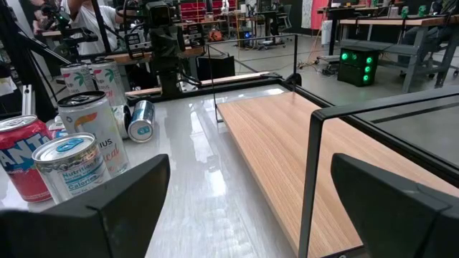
**Question:** Which is closer to the manipulator's fingertips, the red can seen at (24,133) or the tall can seen at (67,158)?
Options: the tall can | the red can
**Answer:** the tall can

**Question:** How far to go forward till I'm level with the light wooden strip seen at (267,120)?
Options: 17 centimeters | 5 centimeters | 32 centimeters | 9 centimeters
**Answer:** 32 centimeters

**Question:** For the next grasp on the light wooden strip seen at (267,120), shift left or shift right?
Options: left | right
**Answer:** right

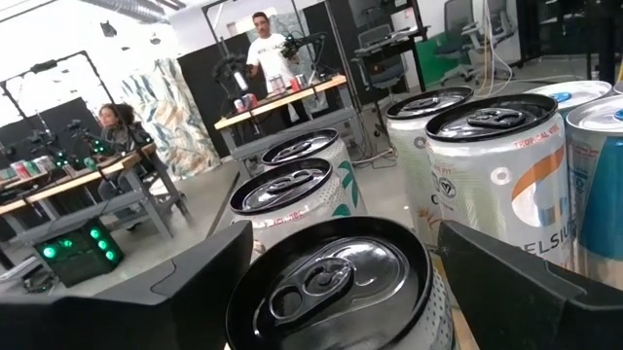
**Question:** Which is closer to the manipulator's fingertips, the silver can seen at (571,93) or the tall can seen at (496,137)?
Options: the silver can | the tall can
**Answer:** the tall can

**Question:** How far to go forward till I'm level with the white can seen at (318,144)?
Options: 11 centimeters | 6 centimeters
**Answer:** 11 centimeters

